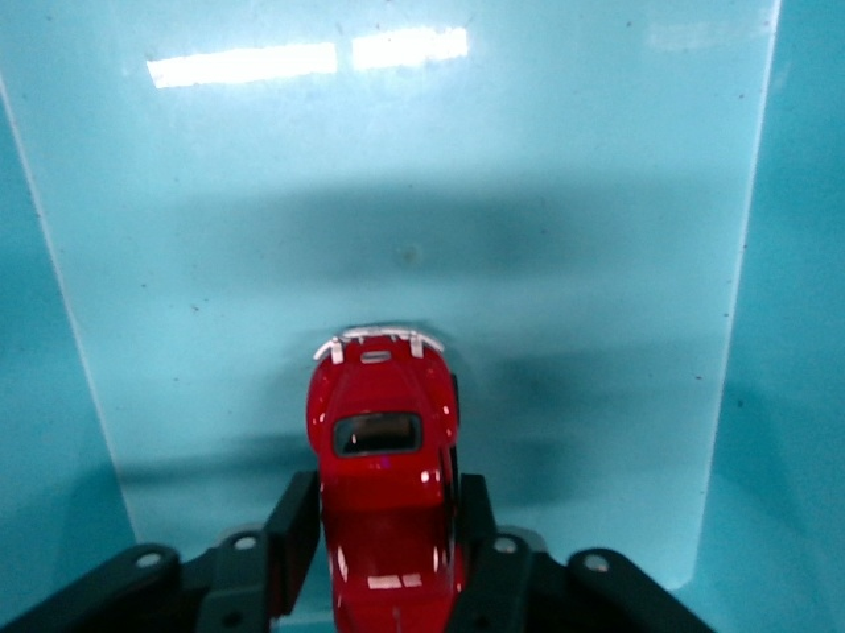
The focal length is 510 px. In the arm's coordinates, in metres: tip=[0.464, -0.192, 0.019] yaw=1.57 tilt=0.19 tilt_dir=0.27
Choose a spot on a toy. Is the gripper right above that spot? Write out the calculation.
Toy: at (383, 394)
Where the gripper would land: (392, 504)
Error right in the image ≈ -0.001 m
Error up in the image ≈ 0.040 m
Image right, in the arm's axes = (cos(yaw), sin(yaw)) = (cos(1.57), sin(1.57)) = (0.001, 1.000)
Image up, in the arm's axes = (-sin(yaw), cos(yaw)) = (-1.000, 0.001)
Move = error right × image right + error up × image up = -0.001 × (0.001, 1.000) + 0.040 × (-1.000, 0.001) = (-0.040, -0.001) m
Target = tip + move = (0.464, -0.192) + (-0.040, -0.001) = (0.424, -0.193) m
Length of the move = √((-0.040)² + (-0.001)²) = 0.040 m
Lined up (within 0.02 m)? 0.040 ≥ 0.02, so no
